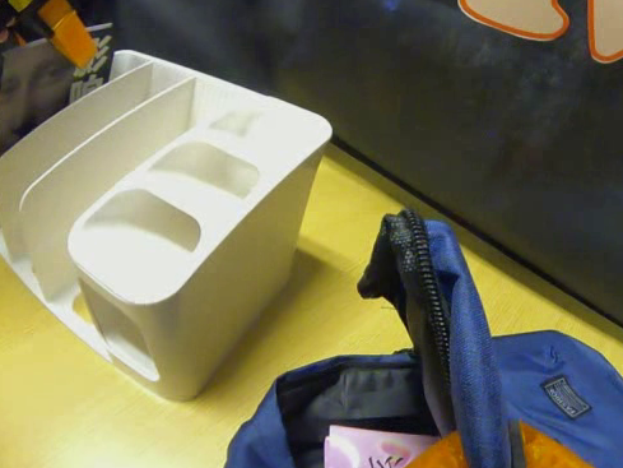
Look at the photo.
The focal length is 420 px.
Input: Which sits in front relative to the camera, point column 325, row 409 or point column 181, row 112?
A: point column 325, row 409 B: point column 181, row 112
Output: A
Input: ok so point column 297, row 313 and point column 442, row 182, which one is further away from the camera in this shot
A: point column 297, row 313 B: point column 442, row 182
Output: B
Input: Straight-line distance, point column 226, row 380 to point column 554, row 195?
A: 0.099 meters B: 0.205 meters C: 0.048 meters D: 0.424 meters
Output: D
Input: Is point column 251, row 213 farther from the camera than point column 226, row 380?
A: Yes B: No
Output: B
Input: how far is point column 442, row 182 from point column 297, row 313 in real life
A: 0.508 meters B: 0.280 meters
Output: B
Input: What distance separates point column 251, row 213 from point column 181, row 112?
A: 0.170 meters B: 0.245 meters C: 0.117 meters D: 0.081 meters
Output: B
